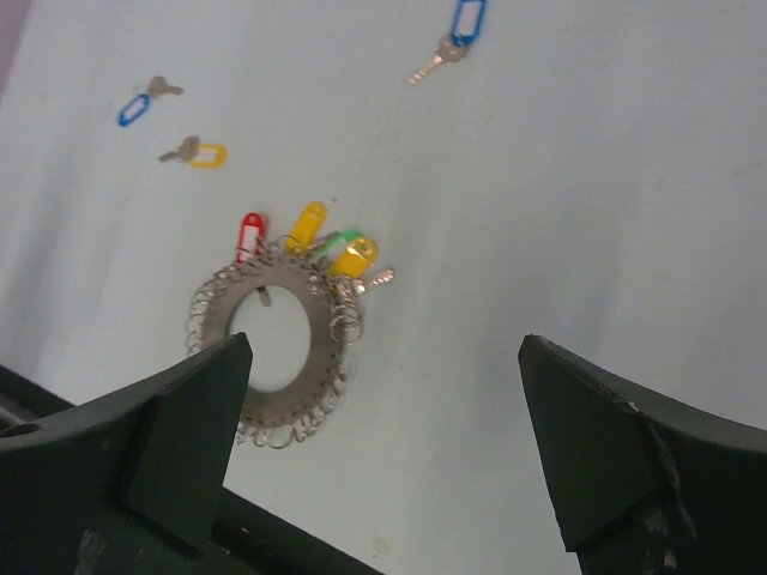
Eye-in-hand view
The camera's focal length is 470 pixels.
To put the yellow tag seen at (211,155) where the silver key seen at (448,53) is, should it go right or left in the photo?
right
Does the yellow-tagged key seen at (361,254) have to be pushed rightward to align with the gripper, assuming the gripper remains in place?
yes
Looking at the frame, which way is the yellow-tagged key seen at (361,254) from the silver key seen at (448,53), up or down?
down
